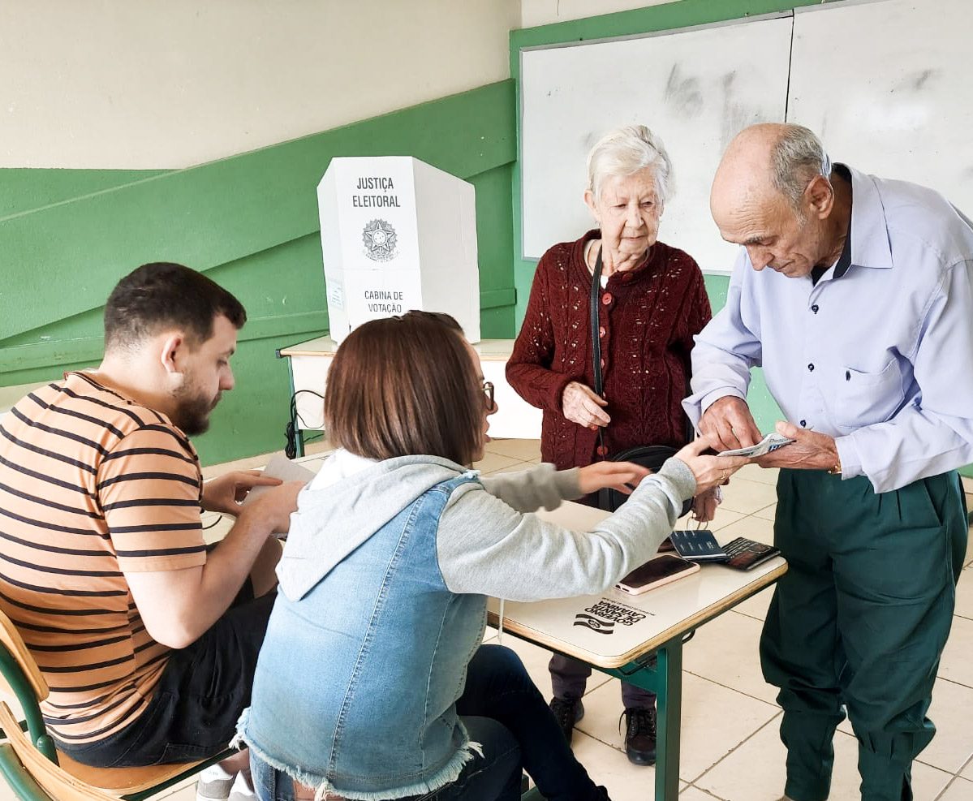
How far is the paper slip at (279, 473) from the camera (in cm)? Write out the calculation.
Opposite edges: (244, 498), (314, 475)
Actual span across the line of sight ≈ 16.2 cm
Apparent span = √((314 − 244)² + (498 − 475)²) = 74 px
Focal length ≈ 860 px
Depth = focal length × actual span ÷ apparent span = 860 × 16.2 ÷ 74 = 188.3 cm
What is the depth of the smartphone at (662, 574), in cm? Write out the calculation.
Opposite edges: (619, 590), (694, 562)
Actual span across the line of sight ≈ 13.9 cm
Apparent span = √((694 − 619)² + (590 − 562)²) = 80 px
Depth = focal length × actual span ÷ apparent span = 860 × 13.9 ÷ 80 = 149.4 cm
